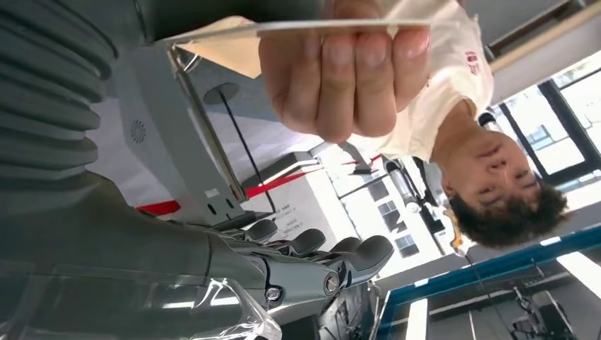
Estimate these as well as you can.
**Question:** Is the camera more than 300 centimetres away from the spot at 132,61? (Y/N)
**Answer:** N

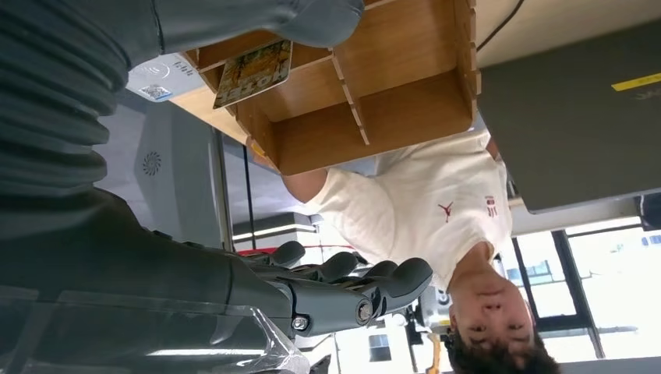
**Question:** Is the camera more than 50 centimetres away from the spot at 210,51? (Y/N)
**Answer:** N

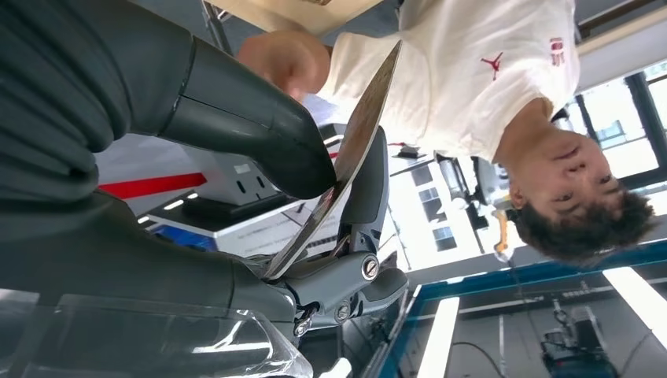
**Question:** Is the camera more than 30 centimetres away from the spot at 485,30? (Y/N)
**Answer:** Y

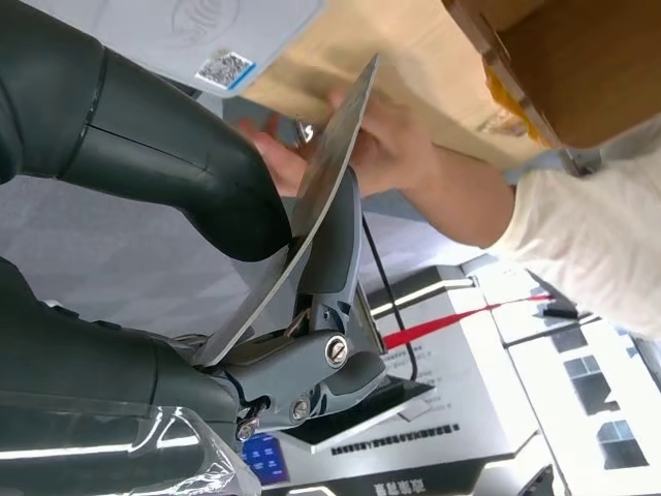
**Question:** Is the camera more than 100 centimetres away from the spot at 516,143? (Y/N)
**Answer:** N

